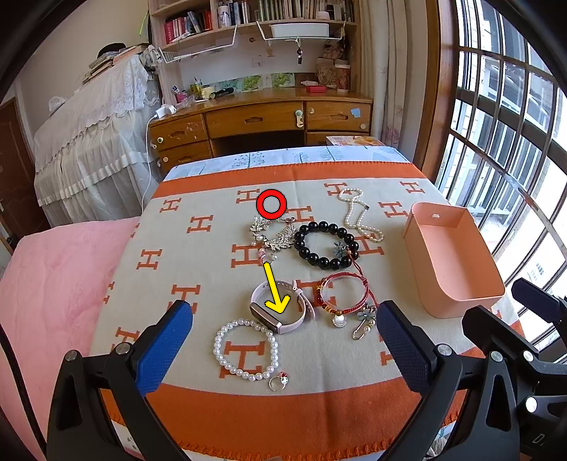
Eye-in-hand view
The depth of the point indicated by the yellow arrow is 10 inches.
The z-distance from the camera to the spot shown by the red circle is 15 inches.
